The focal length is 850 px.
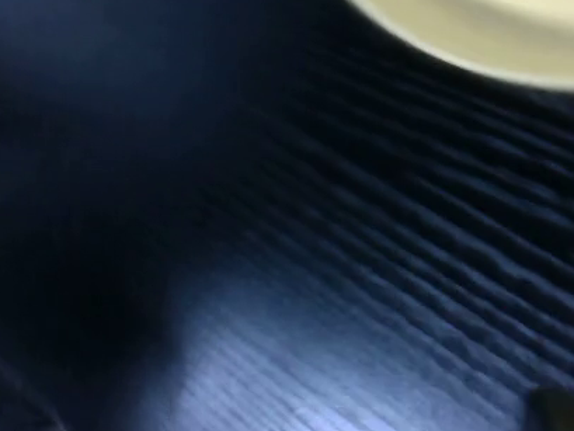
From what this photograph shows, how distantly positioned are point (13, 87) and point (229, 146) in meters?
0.10

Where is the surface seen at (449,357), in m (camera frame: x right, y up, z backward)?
(0.042, -0.037, -0.221)

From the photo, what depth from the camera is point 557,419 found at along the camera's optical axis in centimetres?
10.4

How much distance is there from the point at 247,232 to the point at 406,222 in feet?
0.17

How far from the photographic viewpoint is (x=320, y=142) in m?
0.24

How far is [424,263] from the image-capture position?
0.22m

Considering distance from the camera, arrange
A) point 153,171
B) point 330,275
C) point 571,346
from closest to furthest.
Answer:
point 571,346 < point 330,275 < point 153,171

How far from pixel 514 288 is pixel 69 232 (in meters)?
0.16

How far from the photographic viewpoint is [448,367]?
22.1 cm

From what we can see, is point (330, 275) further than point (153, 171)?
No

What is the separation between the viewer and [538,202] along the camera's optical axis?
0.21 metres

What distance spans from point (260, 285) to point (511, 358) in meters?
0.08

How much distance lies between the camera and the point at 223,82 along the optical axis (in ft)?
0.85

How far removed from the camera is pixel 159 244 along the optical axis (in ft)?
0.90

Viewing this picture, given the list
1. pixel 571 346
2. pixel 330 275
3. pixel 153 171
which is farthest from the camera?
pixel 153 171

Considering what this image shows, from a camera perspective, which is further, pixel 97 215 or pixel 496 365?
pixel 97 215

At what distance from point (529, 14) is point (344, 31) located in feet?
0.17

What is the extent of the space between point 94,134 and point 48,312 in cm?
6.6

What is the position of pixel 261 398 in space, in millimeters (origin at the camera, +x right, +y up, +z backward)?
(-8, -54, -253)

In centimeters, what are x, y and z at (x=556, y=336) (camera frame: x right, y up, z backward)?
(6.5, -2.9, -20.6)

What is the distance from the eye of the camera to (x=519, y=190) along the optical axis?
0.692ft

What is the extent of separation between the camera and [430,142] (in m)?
0.22

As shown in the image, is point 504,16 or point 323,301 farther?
point 323,301
